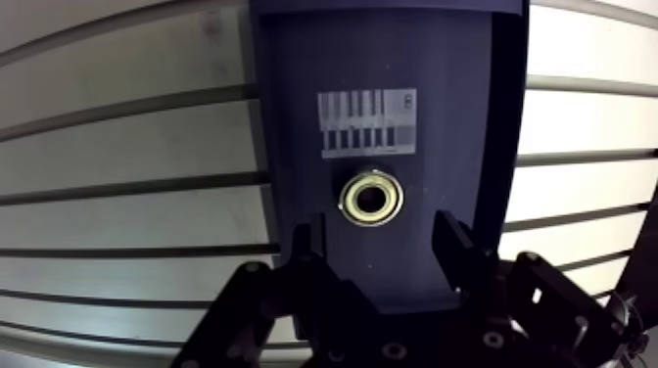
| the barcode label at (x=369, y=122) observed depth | 18.9 cm |
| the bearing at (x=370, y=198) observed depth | 20.3 cm |
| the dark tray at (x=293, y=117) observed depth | 18.7 cm |
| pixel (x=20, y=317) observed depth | 27.9 cm |
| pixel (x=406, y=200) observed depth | 21.1 cm |
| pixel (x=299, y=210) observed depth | 21.2 cm |
